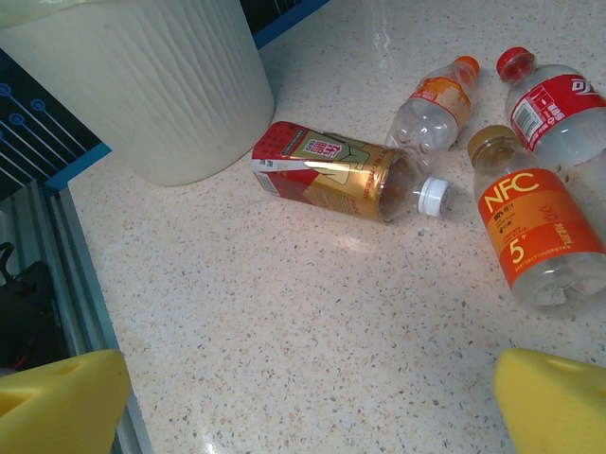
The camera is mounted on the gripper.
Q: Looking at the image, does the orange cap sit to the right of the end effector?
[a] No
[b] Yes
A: [b]
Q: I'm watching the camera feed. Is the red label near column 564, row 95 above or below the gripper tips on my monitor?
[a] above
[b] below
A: [a]
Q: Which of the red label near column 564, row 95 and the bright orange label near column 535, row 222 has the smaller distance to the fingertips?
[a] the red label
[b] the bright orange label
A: [b]
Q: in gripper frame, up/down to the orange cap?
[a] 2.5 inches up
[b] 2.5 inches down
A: [a]
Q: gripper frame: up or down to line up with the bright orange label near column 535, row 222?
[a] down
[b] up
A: [a]
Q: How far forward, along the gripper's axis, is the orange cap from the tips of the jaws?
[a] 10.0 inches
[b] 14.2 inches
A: [b]
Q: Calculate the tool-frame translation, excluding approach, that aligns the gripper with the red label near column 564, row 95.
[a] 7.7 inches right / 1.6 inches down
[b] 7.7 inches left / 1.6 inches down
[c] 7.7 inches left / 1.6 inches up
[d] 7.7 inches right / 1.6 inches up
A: [d]
